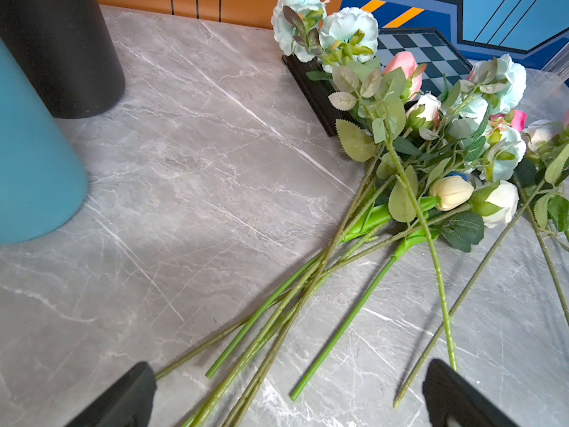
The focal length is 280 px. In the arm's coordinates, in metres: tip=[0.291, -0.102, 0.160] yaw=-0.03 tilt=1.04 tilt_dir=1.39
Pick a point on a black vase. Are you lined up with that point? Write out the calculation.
Black vase: at (41, 9)
Spot straight below the gripper: (246, 389)
Error right in the image ≈ -0.190 m
Error up in the image ≈ 0.234 m
Image right, in the arm's axes = (cos(yaw), sin(yaw)) = (cos(-0.03), sin(-0.03)) = (1.000, -0.030)
Image up, in the arm's axes = (-sin(yaw), cos(yaw)) = (0.030, 1.000)
Move = error right × image right + error up × image up = -0.190 × (1.000, -0.030) + 0.234 × (0.030, 1.000) = (-0.183, 0.240) m
Target = tip + move = (0.291, -0.102) + (-0.183, 0.240) = (0.108, 0.138) m
Length of the move = √((-0.183)² + 0.240²) = 0.302 m
Lined up (within 0.02 m)? 0.302 ≥ 0.02, so no
